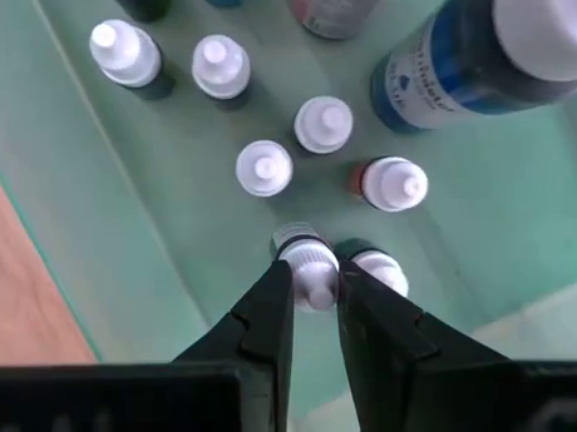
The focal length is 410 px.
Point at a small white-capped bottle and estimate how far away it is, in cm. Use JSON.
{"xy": [301, 248], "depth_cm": 12.0}
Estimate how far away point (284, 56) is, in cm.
16.6
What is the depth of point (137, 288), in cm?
17.0
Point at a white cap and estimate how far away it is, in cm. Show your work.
Location: (324, 120)
Edges: (302, 145), (344, 103)
Size in the image = √((344 - 302)² + (145 - 103)²) = 59 px
True size ≈ 1.9 cm
Distance = focal length × true size / size in the image = 410 × 1.9 / 59 = 13.2 cm
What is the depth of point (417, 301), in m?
0.18
